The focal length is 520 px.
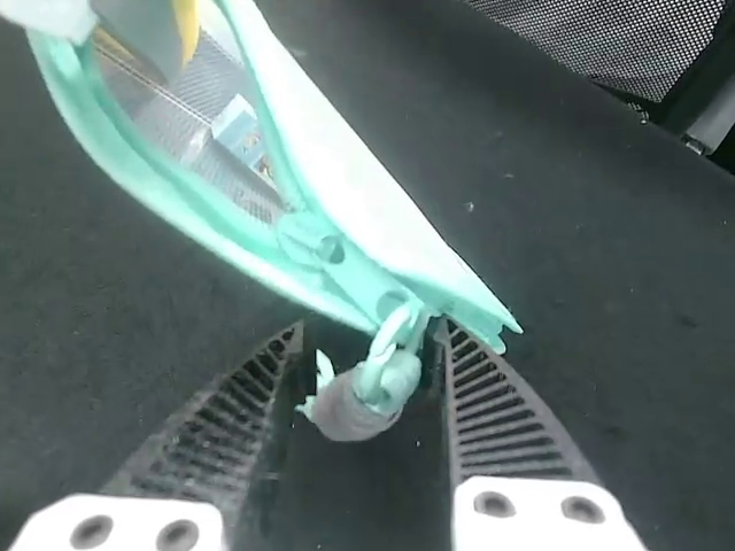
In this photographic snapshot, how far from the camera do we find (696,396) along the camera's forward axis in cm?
28.0

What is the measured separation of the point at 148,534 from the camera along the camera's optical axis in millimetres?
71

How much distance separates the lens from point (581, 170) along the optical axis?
0.372 metres

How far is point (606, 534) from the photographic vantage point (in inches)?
2.90

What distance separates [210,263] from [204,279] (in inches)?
0.43

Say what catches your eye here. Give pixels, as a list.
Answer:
- dark mesh chair (597, 33)

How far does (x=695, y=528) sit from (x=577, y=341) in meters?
0.101

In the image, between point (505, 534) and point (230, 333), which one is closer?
point (505, 534)

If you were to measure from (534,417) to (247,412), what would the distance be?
54 millimetres

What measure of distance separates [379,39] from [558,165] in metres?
0.182

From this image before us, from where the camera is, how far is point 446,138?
0.374m

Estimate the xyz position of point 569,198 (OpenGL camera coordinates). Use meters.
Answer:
(0.142, 0.048, -0.355)

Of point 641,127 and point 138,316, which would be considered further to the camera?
point 641,127

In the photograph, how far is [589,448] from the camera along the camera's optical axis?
0.840 feet

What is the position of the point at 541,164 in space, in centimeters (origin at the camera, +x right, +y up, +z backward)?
(12.9, 7.4, -37.1)

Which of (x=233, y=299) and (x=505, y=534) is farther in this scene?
(x=233, y=299)

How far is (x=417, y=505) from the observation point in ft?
0.756

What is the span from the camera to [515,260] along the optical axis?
318 mm
